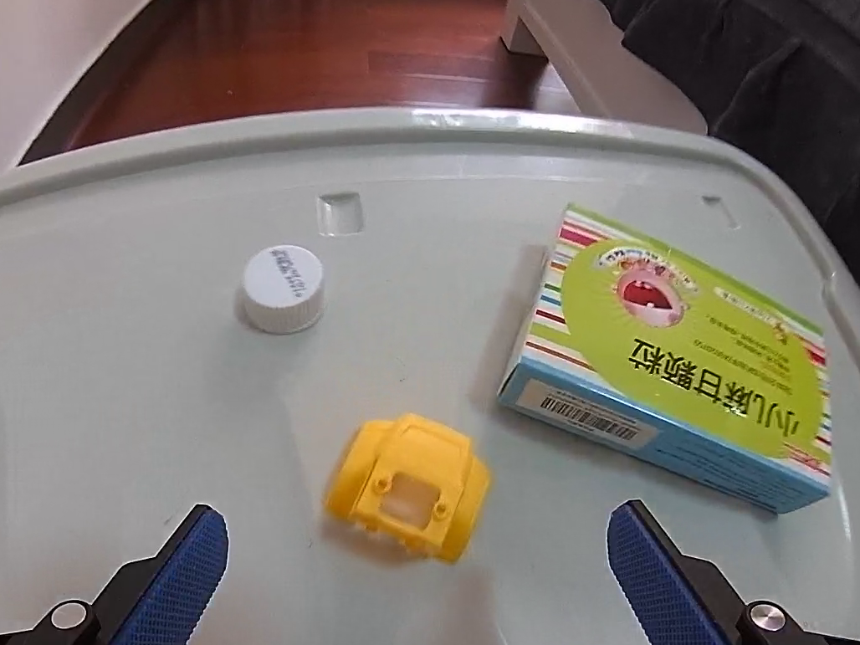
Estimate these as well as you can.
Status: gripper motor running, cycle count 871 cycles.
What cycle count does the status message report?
The status message reports 871 cycles.
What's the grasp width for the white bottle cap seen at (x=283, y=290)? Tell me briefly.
3.2 cm, roughly.
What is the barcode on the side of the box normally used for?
Scanning to identify the product.
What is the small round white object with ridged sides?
It is a white plastic screw cap with some printing on top.
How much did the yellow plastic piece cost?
Can't tell from the photo.
